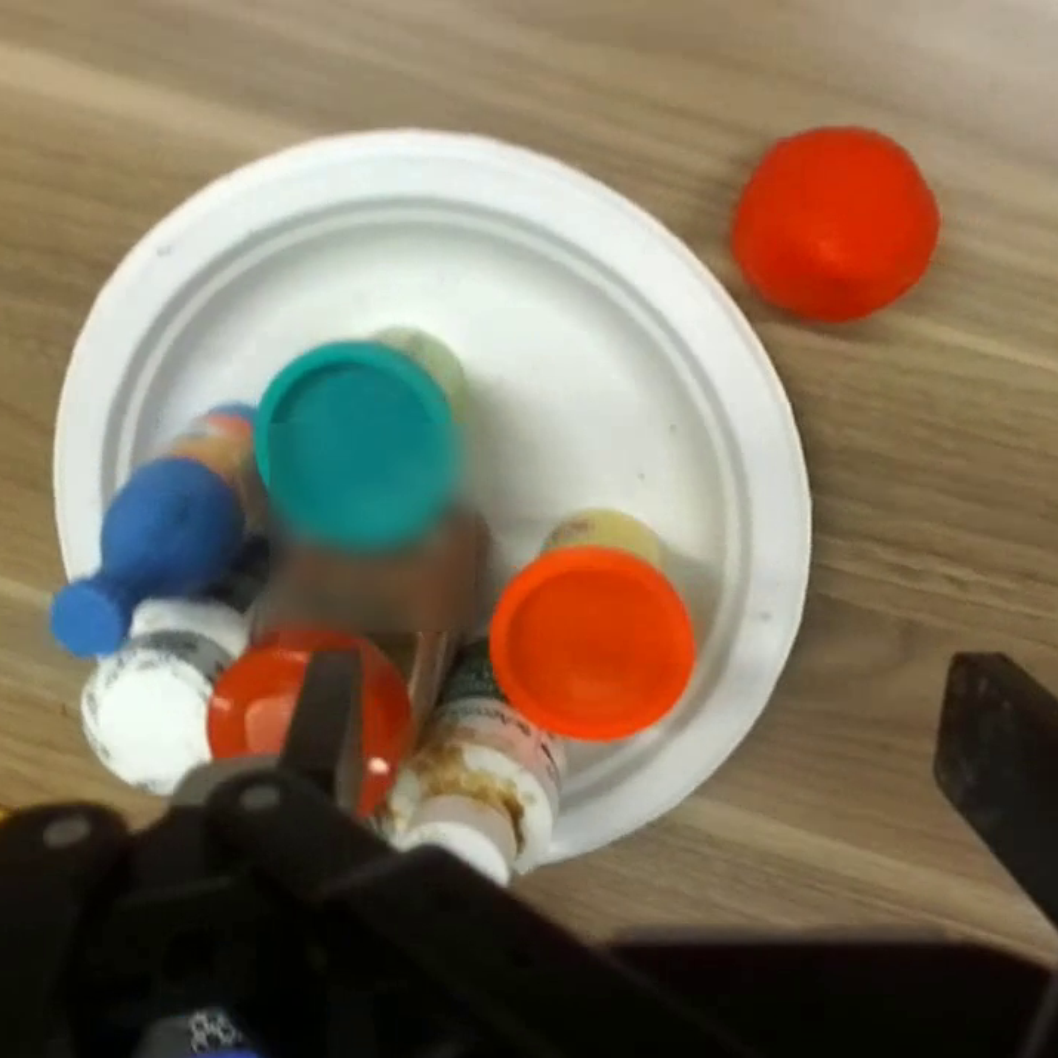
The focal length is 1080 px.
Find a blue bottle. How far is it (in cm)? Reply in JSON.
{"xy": [185, 508], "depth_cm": 26.2}
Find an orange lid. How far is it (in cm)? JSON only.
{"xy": [594, 638], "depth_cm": 26.8}
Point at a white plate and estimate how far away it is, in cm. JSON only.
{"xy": [409, 227], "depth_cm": 28.8}
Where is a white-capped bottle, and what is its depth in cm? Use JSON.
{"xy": [153, 682], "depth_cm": 26.4}
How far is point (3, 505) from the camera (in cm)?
35.6
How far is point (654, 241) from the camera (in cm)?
26.8
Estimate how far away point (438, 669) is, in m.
0.267
